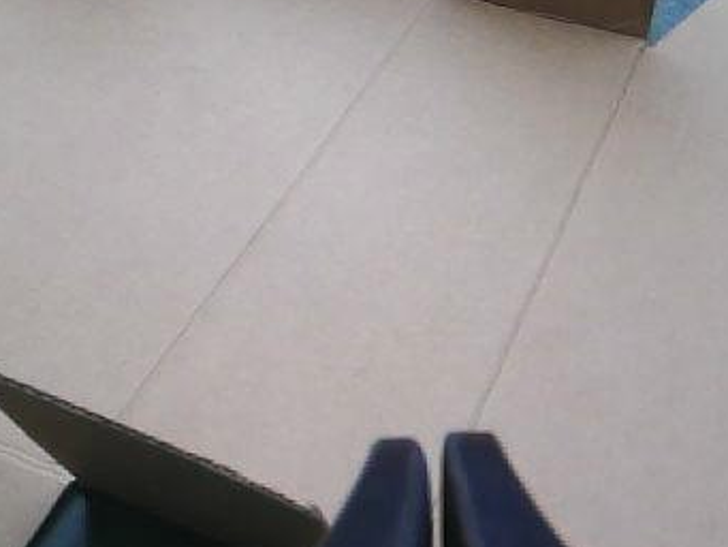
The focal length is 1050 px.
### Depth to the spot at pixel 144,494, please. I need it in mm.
~285 mm.

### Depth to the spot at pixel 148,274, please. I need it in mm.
~364 mm.

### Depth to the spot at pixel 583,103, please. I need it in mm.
~426 mm.

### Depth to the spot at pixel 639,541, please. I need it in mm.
~297 mm.

